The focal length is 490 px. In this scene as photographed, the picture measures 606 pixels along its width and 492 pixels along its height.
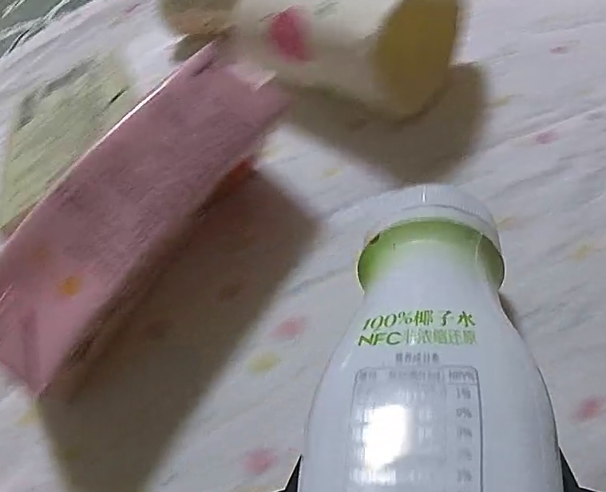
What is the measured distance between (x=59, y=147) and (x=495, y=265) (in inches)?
7.44

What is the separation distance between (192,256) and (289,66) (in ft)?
0.293

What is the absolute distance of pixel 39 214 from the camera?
0.431ft

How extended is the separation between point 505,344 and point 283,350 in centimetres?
8.2

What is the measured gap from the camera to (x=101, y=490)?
0.141 metres

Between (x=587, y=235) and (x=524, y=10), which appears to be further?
(x=524, y=10)

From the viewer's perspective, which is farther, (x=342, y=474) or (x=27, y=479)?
(x=27, y=479)

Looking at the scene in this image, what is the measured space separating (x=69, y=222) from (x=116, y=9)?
27.0cm

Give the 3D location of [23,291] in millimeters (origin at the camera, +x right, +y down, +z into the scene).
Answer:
(-83, 9, 127)

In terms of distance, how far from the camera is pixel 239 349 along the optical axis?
15.9cm

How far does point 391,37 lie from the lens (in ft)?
0.550

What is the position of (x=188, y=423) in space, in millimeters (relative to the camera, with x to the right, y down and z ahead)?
(-39, 54, 148)

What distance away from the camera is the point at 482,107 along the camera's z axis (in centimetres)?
20.4

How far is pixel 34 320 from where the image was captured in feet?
0.415

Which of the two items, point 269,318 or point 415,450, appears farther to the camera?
point 269,318

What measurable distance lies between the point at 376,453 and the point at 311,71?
0.536 feet

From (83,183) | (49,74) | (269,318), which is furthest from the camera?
(49,74)

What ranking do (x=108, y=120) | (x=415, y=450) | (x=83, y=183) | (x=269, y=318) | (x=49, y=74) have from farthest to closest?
1. (x=49, y=74)
2. (x=108, y=120)
3. (x=269, y=318)
4. (x=83, y=183)
5. (x=415, y=450)

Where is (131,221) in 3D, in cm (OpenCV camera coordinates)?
(-5.1, -0.9, 14.0)

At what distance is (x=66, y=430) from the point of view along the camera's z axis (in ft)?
0.512

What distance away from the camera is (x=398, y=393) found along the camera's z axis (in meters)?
0.080

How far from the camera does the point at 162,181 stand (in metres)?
0.145

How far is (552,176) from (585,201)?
0.056 ft
